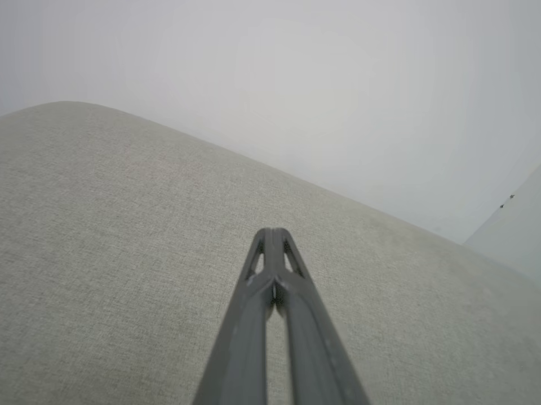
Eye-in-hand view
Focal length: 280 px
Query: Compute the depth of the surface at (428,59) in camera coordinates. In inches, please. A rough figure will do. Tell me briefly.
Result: The camera sees the surface at (428,59) at a depth of 22 in.
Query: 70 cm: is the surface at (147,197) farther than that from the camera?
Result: no
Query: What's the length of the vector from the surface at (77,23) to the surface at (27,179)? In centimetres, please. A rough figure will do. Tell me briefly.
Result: The 3D distance between the surface at (77,23) and the surface at (27,179) comes to 47 cm.
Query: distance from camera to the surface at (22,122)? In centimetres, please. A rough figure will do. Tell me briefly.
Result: The range from the camera to the surface at (22,122) is 36 cm.
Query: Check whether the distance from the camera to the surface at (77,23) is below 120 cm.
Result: yes
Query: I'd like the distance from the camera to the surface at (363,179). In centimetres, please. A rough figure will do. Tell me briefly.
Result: The z-distance from the camera to the surface at (363,179) is 73 cm.
